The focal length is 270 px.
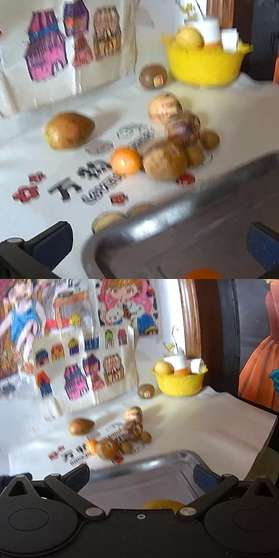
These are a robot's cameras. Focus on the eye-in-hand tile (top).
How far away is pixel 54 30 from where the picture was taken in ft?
1.308

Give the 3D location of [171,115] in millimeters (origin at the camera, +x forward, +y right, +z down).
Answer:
(413, 48, -37)

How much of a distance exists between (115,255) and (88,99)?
349mm

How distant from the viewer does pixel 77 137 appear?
352mm

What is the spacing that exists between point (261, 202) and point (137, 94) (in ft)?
1.185

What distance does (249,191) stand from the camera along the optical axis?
0.287m

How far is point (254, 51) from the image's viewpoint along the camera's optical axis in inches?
33.12

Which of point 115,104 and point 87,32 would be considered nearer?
point 87,32

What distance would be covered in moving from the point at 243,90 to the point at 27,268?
603 millimetres

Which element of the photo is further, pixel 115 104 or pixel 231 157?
pixel 115 104

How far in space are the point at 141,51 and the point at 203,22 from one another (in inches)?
6.17

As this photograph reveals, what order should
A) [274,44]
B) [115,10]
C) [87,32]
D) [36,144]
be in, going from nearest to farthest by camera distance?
[36,144] → [87,32] → [115,10] → [274,44]

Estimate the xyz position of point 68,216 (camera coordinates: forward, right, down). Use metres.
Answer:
(0.258, -0.072, 0.076)

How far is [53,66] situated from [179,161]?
266 mm

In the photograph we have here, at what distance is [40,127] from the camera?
1.402 feet

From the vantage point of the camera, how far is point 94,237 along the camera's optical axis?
21.7 cm

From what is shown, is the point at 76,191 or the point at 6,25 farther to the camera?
the point at 6,25

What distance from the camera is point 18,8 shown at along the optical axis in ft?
1.089

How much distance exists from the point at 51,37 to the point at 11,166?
21.1 centimetres

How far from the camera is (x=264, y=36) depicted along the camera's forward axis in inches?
31.29

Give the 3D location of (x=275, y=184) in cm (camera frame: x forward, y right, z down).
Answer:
(29.6, 16.5, 5.2)

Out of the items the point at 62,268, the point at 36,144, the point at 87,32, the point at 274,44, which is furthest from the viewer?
the point at 274,44

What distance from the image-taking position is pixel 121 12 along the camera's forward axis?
508 mm
